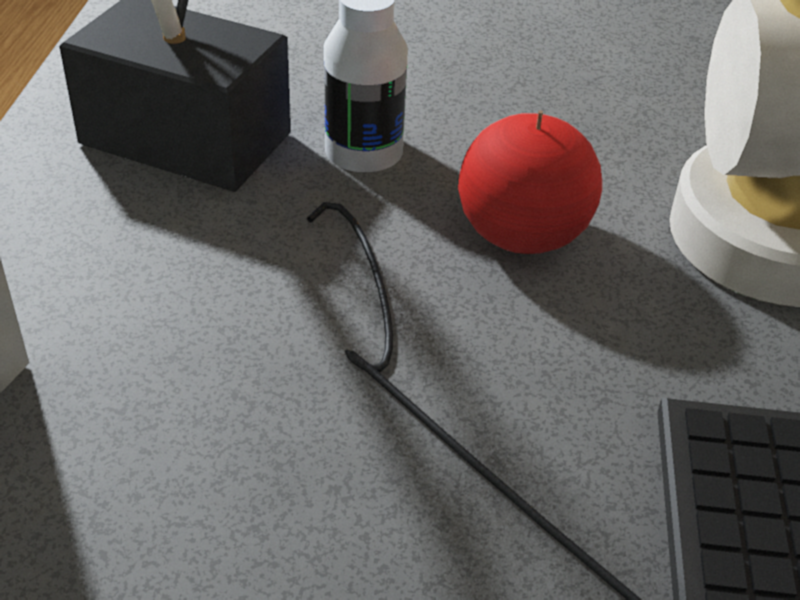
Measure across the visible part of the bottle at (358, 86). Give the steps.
Actual span ≈ 4.6 cm
Edges: (324, 86), (405, 86)
Span in the image = 405 − 324 = 81 px
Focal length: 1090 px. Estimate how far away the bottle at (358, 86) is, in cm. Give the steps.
Depth = focal length × actual span ÷ span in the image = 1090 × 4.6 ÷ 81 = 61.9 cm
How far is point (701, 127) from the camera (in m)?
0.69
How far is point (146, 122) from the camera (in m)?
0.61
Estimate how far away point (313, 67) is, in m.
0.73
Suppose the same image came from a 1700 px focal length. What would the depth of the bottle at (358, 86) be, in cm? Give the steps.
Depth = focal length × actual span ÷ span in the image = 1700 × 4.6 ÷ 81 = 96.5 cm
